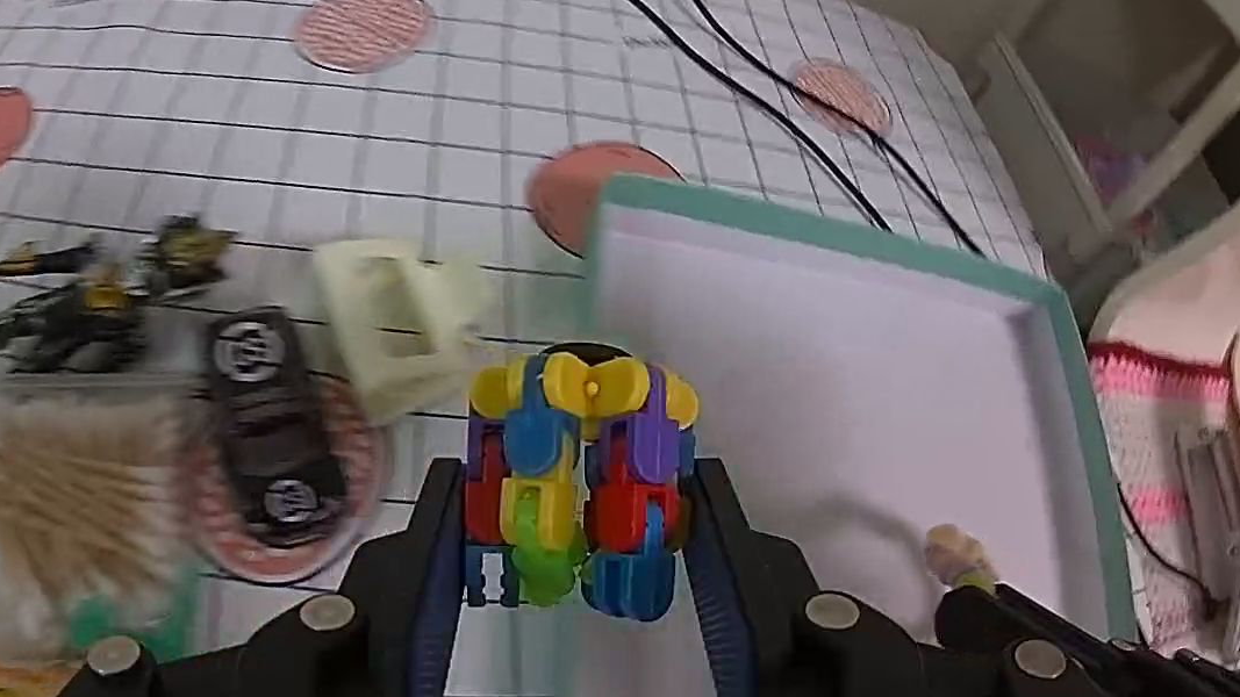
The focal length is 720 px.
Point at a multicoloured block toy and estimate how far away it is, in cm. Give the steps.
Location: (544, 408)
Opposite edges: (568, 592), (588, 347)
Size in the image = √((588 − 568)² + (592 − 347)²) = 246 px
Physical size ≈ 3.9 cm
Depth = focal length × physical size / size in the image = 720 × 3.9 / 246 = 11.4 cm
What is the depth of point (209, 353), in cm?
18.4
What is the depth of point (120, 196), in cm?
23.1
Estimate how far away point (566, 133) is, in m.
0.299
